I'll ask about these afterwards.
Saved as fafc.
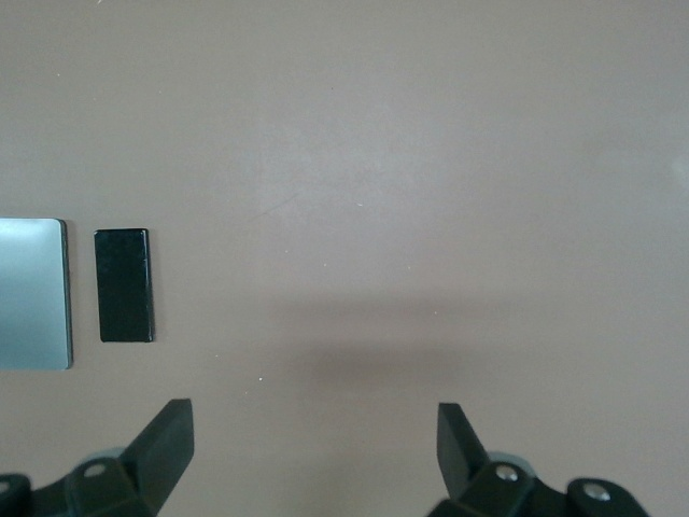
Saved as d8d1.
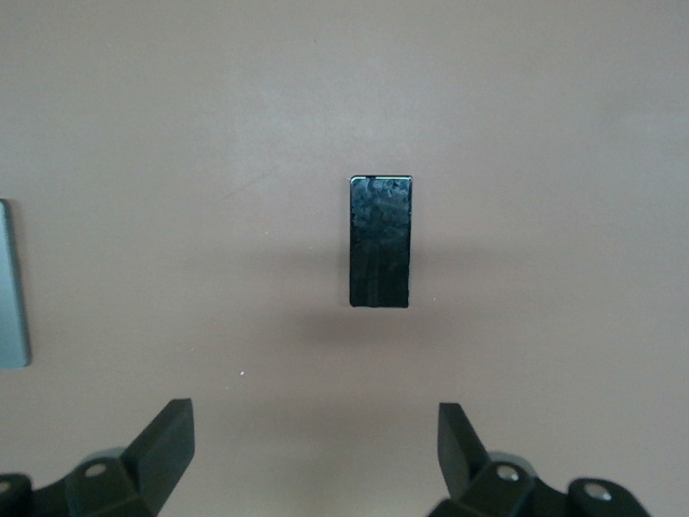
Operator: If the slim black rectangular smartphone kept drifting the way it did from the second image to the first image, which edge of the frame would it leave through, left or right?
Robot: left
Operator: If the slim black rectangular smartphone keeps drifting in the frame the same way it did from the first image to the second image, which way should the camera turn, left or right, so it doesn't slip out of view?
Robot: right
